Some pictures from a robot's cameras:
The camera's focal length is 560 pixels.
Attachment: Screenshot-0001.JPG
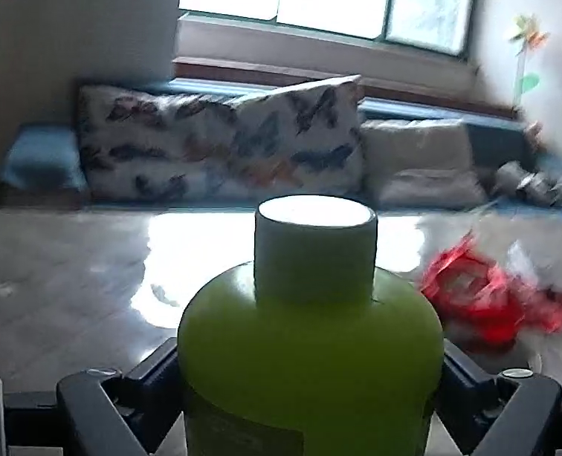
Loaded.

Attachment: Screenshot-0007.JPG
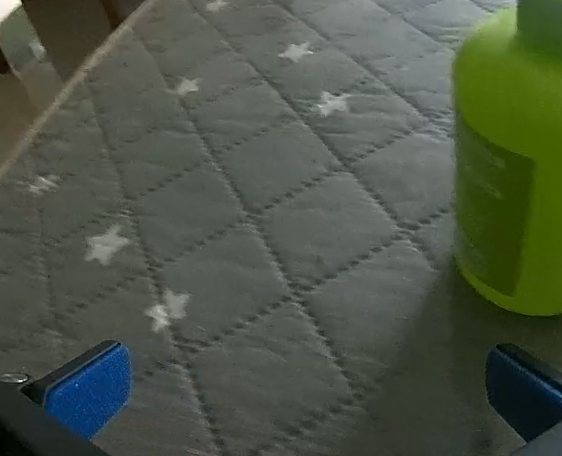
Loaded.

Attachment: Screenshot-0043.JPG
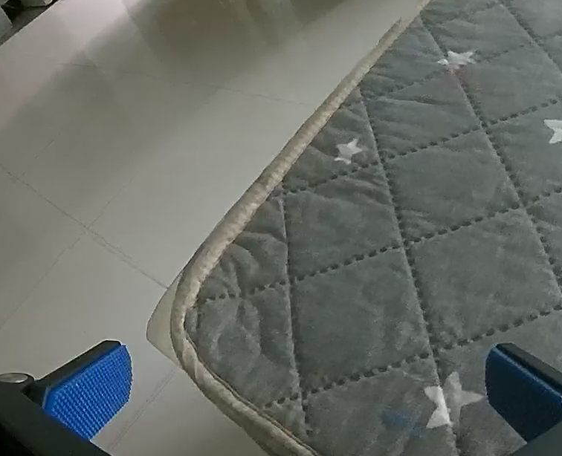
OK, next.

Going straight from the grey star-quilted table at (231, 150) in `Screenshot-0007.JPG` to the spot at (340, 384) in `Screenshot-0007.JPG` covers 15cm.
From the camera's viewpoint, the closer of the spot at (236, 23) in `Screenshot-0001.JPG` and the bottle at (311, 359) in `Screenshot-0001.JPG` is the bottle at (311, 359) in `Screenshot-0001.JPG`.
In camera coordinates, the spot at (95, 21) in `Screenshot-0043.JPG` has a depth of 275cm.
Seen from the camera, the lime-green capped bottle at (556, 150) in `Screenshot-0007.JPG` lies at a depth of 13cm.
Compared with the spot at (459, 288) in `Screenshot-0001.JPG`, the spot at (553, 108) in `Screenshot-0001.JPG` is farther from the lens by 217cm.
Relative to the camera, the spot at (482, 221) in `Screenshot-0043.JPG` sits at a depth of 22cm.
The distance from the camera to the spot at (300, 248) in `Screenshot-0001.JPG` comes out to 11cm.
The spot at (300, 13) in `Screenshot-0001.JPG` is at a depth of 305cm.
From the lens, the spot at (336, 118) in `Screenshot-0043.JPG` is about 31cm away.
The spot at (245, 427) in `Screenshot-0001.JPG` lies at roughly 11cm from the camera.
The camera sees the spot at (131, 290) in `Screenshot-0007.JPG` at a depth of 25cm.
